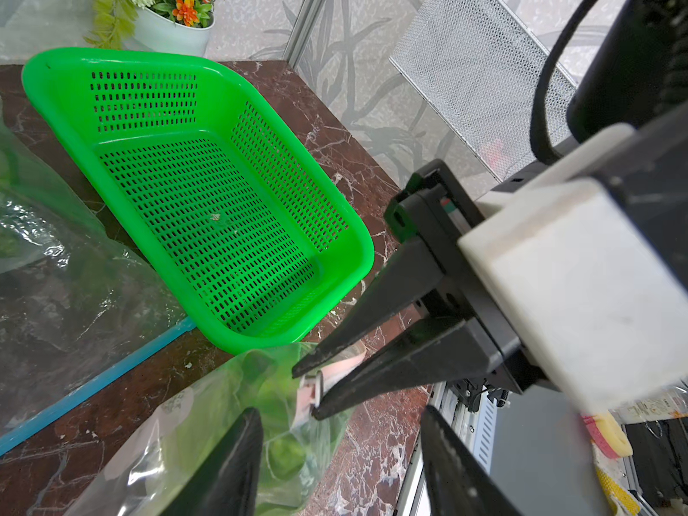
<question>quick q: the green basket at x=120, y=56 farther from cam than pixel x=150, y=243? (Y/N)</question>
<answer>Y</answer>
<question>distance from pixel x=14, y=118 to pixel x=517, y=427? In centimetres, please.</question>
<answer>Somewhere around 87 cm.</answer>
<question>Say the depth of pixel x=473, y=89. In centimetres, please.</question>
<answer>Close to 63 cm.</answer>
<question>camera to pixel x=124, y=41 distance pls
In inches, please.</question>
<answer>14 in.</answer>
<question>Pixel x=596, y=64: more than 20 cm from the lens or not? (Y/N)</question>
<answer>N</answer>
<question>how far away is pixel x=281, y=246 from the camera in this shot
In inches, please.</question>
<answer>Around 18 in.</answer>
